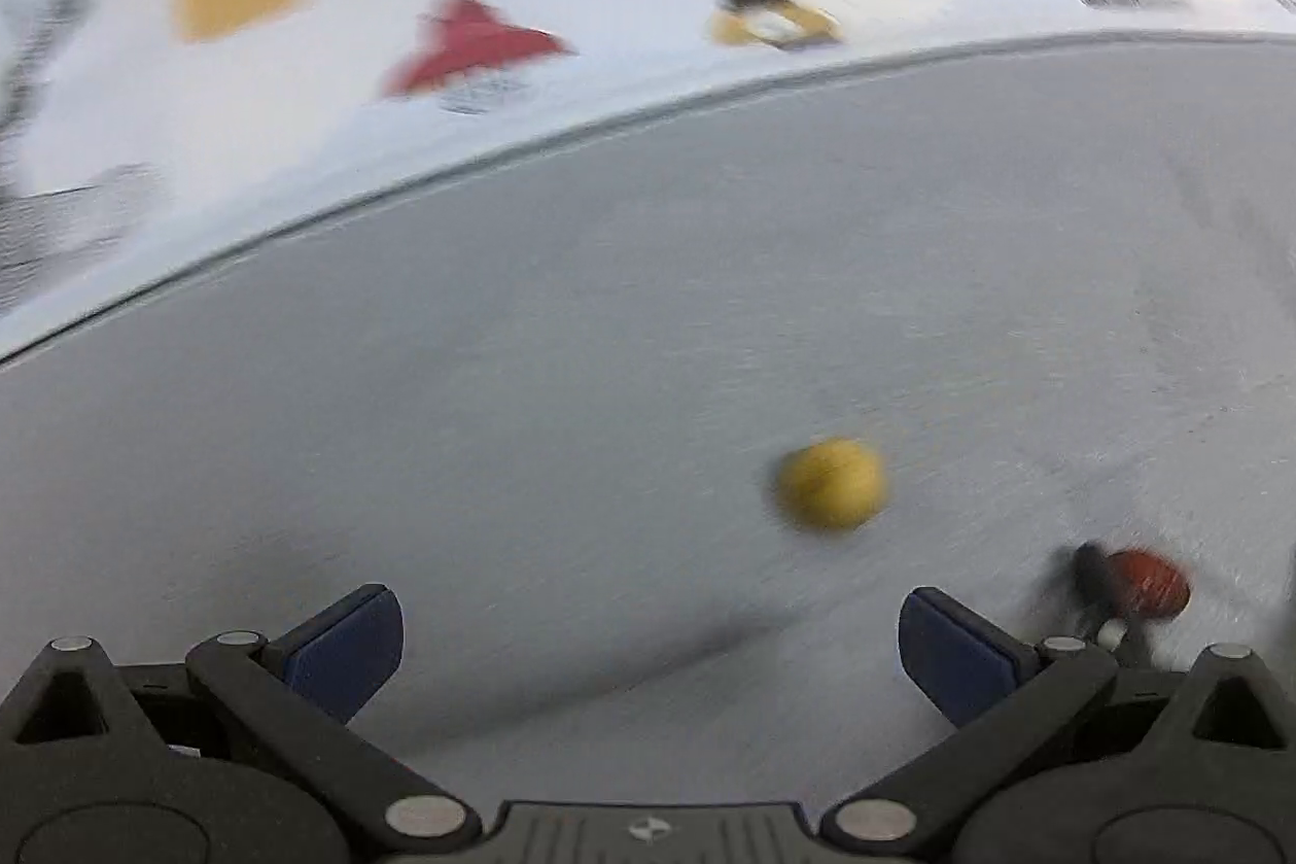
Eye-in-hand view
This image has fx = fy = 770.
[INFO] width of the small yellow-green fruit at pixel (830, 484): 3.3 centimetres
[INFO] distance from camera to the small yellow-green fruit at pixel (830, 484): 20.6 centimetres
